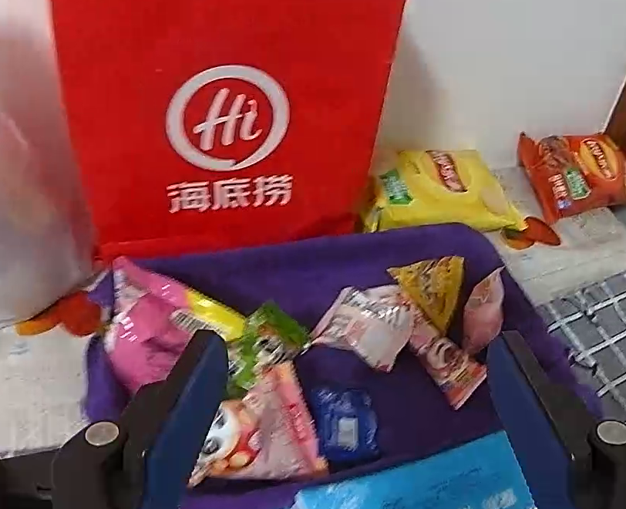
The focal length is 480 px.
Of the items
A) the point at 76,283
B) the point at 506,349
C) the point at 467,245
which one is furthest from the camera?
the point at 467,245

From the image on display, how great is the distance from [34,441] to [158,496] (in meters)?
0.290

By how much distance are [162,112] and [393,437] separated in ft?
0.892

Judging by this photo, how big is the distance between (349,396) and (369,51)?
0.234 metres

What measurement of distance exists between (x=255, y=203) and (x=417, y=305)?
156 millimetres

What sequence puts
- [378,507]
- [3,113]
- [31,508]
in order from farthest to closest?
[3,113], [378,507], [31,508]

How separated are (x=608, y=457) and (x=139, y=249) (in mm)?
364

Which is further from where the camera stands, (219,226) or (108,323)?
(219,226)

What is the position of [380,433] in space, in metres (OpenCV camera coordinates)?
(0.045, 0.127, 0.315)

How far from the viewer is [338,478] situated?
0.854 feet

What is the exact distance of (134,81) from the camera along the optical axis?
27.3 cm

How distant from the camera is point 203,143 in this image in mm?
321

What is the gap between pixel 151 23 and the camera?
247 mm

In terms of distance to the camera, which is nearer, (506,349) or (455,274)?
(506,349)

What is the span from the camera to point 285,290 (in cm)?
40.1

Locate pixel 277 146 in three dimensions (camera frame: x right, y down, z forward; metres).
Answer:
(-0.027, -0.078, 0.338)

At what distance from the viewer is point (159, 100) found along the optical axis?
288mm

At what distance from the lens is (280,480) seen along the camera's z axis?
0.272 m

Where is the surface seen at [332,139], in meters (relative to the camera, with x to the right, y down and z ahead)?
(0.014, -0.085, 0.344)

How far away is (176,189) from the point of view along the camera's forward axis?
13.51 inches

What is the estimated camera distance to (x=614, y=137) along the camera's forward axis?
1.939 ft

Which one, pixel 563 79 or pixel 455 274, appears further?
pixel 563 79

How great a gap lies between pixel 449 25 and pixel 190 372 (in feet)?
1.446
